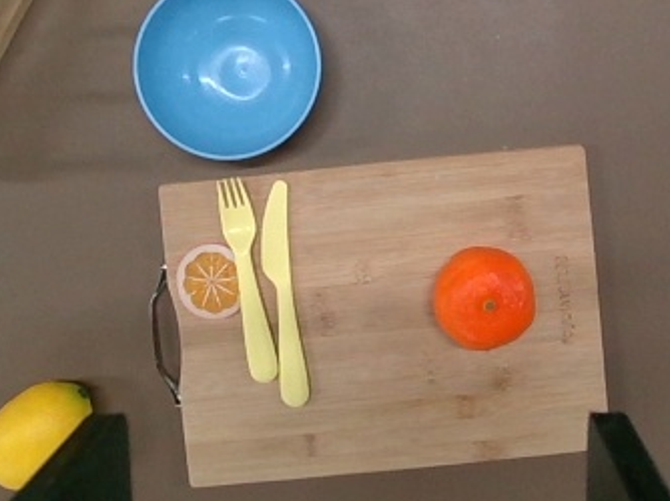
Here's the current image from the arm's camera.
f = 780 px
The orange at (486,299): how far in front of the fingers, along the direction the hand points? 371 millimetres
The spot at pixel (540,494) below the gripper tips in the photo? yes
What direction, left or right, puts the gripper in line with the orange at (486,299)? right
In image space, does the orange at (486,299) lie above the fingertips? yes
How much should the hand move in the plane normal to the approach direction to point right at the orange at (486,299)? 63 millimetres right, 84 millimetres down
